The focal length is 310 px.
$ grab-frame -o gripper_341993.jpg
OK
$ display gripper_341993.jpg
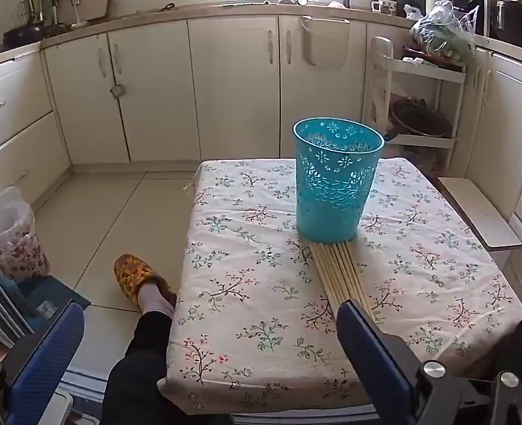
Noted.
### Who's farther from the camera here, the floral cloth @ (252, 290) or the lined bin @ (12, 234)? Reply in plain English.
The lined bin, I'd say.

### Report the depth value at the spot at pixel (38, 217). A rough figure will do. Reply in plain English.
Close to 1190 millimetres.

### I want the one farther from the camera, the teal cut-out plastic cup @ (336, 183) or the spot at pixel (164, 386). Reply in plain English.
The teal cut-out plastic cup @ (336, 183) sits farther back.

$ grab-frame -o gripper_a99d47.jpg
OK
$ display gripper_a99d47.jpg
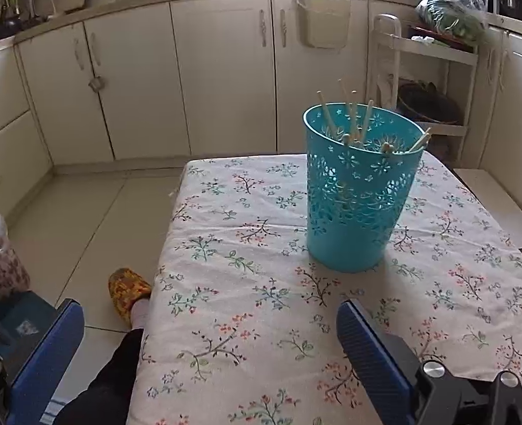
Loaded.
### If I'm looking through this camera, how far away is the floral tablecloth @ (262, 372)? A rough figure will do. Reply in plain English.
It's roughly 248 millimetres from the lens.

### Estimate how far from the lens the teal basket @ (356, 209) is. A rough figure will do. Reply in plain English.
Around 287 millimetres.

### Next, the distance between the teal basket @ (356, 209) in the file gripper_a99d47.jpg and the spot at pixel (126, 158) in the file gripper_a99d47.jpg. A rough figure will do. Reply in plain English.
I'd say 1266 millimetres.

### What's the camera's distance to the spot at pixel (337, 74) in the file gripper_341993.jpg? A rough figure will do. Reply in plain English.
Maybe 1202 millimetres.

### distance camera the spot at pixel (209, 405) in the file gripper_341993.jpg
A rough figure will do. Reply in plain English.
About 275 millimetres from the camera.

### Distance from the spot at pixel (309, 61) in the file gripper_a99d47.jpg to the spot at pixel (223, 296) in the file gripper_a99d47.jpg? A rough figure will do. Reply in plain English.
About 1026 millimetres, straight-line.

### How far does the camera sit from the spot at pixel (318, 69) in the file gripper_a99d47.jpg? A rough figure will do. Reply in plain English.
Estimated at 1096 millimetres.

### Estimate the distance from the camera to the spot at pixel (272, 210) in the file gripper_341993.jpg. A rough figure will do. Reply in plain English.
Maybe 536 millimetres.

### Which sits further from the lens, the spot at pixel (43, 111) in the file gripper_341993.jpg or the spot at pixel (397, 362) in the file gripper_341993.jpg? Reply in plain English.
My answer is the spot at pixel (43, 111) in the file gripper_341993.jpg.

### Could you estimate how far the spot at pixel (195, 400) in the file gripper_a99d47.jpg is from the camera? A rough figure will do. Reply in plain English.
Depth: 222 millimetres.

